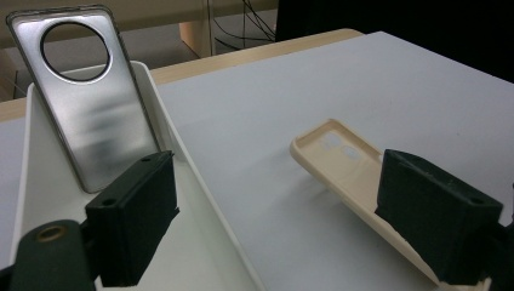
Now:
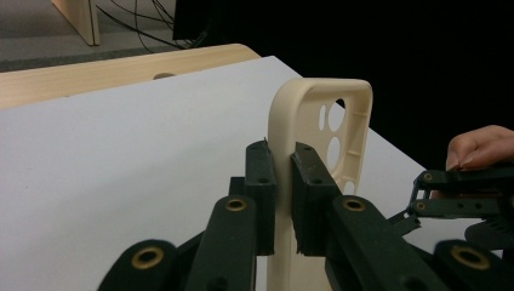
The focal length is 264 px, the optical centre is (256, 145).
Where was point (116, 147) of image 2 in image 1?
[272, 92]
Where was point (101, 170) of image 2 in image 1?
[266, 103]
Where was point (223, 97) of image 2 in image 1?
[342, 62]
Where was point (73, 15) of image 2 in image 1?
[198, 45]
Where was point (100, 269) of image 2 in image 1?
[279, 151]
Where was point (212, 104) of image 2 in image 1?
[334, 67]
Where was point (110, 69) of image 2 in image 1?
[253, 53]
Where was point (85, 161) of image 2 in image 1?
[255, 99]
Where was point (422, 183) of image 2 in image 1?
moved
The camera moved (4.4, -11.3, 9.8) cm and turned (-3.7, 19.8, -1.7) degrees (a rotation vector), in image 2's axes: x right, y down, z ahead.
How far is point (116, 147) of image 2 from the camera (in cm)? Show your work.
In image 1: (272, 92)
Lens distortion: small
With the camera's turn undone = (272, 92) rotated by (3.7, -19.8, 1.7) degrees = (180, 70)
Parallax in y = 70 - 147 = -77 px
Pixels from centre = 70 - 145 = -75 px
Depth = (focal length * move down - pixels from centre * move ahead) / parallax = (264 * (-11.3) - (-75) * 9.8) / (-77) = (-2983.2 - (-735)) / (-77) = -2248.2 / (-77) = 29.2 cm
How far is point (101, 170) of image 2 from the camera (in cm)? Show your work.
In image 1: (266, 103)
Lens distortion: small
With the camera's turn undone = (266, 103) rotated by (3.7, -19.8, 1.7) degrees = (173, 82)
Parallax in y = 82 - 170 = -88 px
Pixels from centre = 82 - 145 = -63 px
Depth = (focal length * move down - pixels from centre * move ahead) / parallax = (264 * (-11.3) - (-63) * 9.8) / (-88) = (-2983.2 - (-617.4)) / (-88) = -2365.8 / (-88) = 26.9 cm
